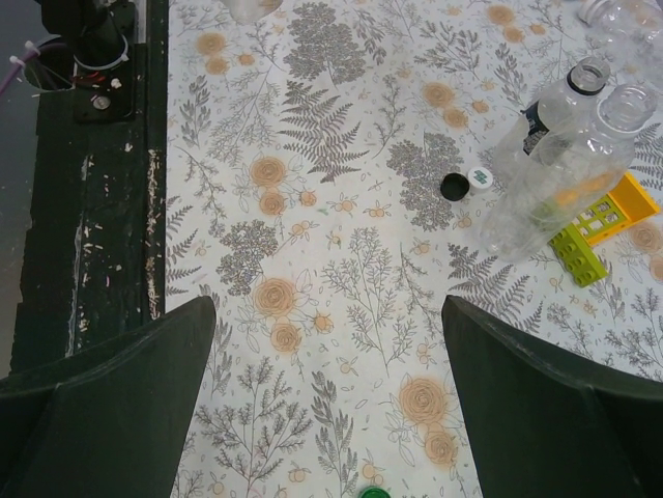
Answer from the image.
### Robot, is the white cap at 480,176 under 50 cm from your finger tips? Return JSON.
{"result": true}

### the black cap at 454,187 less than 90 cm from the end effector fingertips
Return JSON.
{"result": true}

